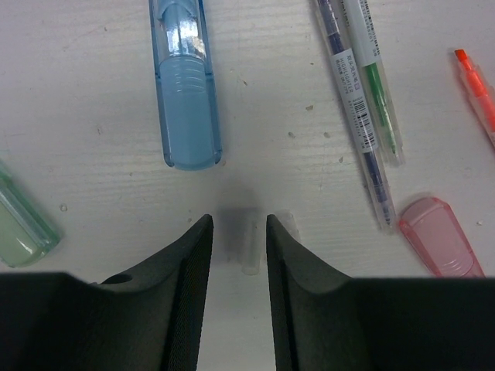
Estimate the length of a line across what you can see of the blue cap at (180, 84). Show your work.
Physical size: about 2.5 cm
Edges: (156, 87), (214, 80)
Size in the image = sqrt((214 - 156)^2 + (87 - 80)^2) = 58 px
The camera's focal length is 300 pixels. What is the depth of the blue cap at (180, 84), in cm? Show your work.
Depth = focal length * physical size / size in the image = 300 * 2.5 / 58 = 12.9 cm
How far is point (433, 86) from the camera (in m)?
0.14
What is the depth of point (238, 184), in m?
0.16
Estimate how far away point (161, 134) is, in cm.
14.5
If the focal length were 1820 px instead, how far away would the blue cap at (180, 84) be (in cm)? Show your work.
Depth = focal length * physical size / size in the image = 1820 * 2.5 / 58 = 78.4 cm
